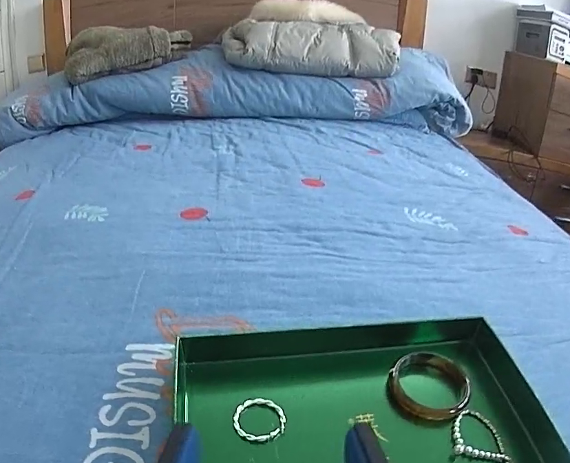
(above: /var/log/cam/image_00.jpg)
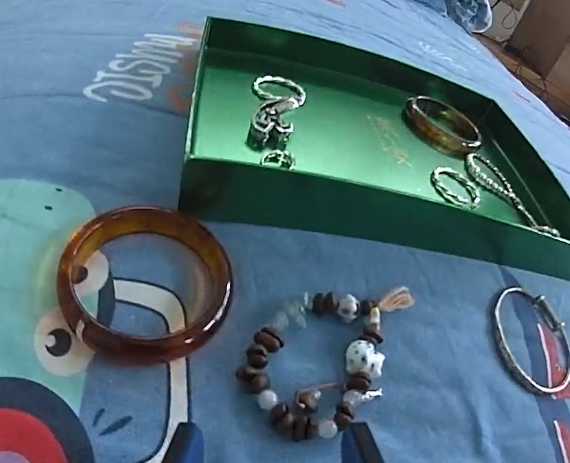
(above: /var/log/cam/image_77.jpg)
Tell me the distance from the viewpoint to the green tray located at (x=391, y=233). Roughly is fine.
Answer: ~22 cm
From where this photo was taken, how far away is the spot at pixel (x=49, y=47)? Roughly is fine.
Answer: ~31 cm
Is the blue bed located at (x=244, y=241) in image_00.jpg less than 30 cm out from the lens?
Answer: nope
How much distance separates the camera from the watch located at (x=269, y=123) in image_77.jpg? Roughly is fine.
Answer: ~26 cm
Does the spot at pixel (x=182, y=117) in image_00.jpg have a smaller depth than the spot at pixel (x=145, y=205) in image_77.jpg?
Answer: nope
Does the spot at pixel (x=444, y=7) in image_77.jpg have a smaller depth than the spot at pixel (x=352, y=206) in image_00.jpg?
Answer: nope
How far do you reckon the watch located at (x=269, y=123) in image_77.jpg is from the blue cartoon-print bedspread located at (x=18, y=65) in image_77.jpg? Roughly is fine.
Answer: ~22 cm
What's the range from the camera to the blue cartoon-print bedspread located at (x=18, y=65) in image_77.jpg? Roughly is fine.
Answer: ~28 cm
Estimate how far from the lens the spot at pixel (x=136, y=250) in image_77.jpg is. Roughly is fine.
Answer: ~19 cm
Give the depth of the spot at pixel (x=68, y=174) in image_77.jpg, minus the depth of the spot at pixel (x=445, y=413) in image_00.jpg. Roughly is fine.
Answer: -10 cm
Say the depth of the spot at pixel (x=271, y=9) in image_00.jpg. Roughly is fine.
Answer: ~131 cm
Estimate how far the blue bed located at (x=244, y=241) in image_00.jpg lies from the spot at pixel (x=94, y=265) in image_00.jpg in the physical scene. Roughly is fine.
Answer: ~20 cm
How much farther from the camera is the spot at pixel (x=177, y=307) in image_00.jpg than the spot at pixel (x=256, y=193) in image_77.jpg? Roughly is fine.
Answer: 24 cm
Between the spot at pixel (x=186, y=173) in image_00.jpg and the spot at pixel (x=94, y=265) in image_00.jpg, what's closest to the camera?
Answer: the spot at pixel (x=94, y=265) in image_00.jpg
